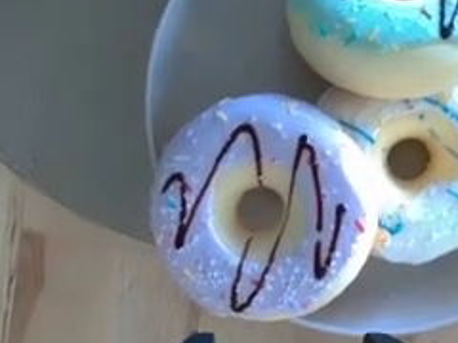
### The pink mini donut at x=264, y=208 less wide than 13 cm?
Yes.

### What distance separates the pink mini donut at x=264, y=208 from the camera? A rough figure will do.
23 cm.

